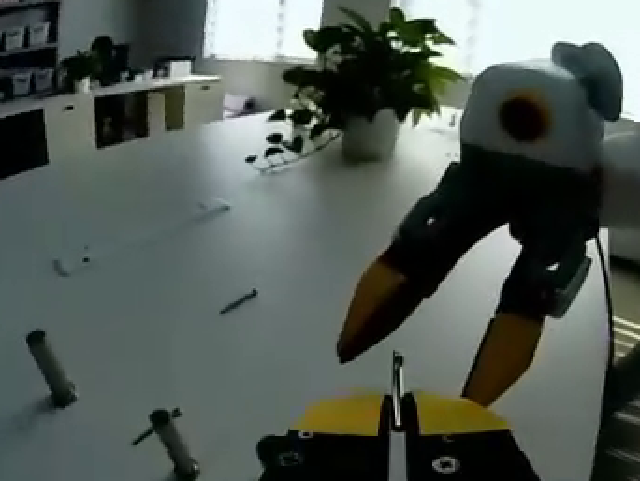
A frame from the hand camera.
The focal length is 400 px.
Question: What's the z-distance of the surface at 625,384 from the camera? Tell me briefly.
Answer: Approximately 0.264 meters.

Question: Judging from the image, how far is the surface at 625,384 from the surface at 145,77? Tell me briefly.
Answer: ~4.008 meters

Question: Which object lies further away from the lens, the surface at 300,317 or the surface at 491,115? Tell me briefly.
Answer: The surface at 300,317 is the more distant one.

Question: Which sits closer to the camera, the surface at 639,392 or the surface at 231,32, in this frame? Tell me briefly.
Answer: The surface at 639,392 is closer to the camera.

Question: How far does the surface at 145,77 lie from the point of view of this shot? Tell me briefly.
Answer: Somewhere near 3.319 meters.

